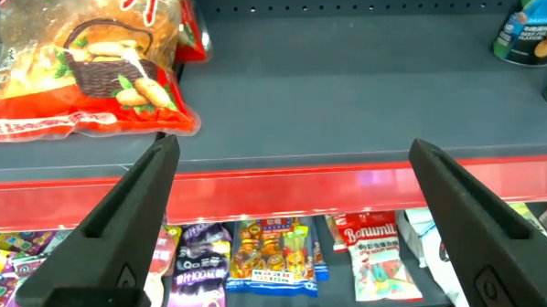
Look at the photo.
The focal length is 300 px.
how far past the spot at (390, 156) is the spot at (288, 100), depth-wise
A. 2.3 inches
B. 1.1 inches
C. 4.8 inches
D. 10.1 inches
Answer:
A.
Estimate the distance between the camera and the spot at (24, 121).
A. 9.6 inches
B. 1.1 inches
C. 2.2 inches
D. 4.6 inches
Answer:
A.
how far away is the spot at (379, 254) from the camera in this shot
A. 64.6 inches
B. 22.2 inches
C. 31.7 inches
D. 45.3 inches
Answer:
B.
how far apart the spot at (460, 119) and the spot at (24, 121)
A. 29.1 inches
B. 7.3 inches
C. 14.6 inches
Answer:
C.
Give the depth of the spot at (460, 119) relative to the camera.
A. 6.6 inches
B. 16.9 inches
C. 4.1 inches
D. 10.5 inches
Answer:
D.
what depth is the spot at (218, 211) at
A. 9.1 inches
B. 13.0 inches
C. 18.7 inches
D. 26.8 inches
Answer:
A.
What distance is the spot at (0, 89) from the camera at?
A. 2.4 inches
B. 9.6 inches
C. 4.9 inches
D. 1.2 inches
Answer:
B.
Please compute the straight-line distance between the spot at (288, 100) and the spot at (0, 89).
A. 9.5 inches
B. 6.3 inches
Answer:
A.
